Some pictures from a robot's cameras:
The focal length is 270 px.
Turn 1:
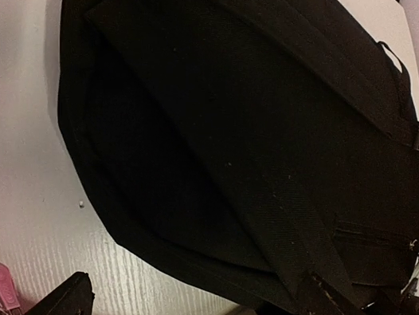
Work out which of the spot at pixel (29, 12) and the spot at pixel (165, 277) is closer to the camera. spot at pixel (29, 12)
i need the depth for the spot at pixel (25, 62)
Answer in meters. 0.140
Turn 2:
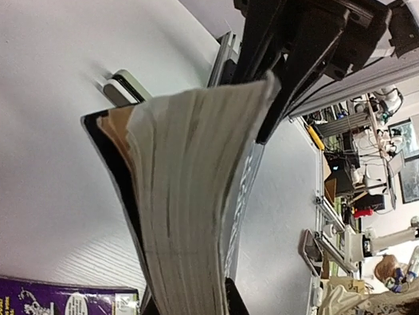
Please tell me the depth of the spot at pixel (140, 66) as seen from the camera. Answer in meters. 0.405
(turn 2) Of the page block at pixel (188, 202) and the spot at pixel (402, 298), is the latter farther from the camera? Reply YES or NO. YES.
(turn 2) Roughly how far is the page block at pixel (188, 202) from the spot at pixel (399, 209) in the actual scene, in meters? 5.432
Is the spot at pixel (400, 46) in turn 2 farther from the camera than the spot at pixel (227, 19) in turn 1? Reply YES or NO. YES.
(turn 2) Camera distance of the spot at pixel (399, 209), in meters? 4.097
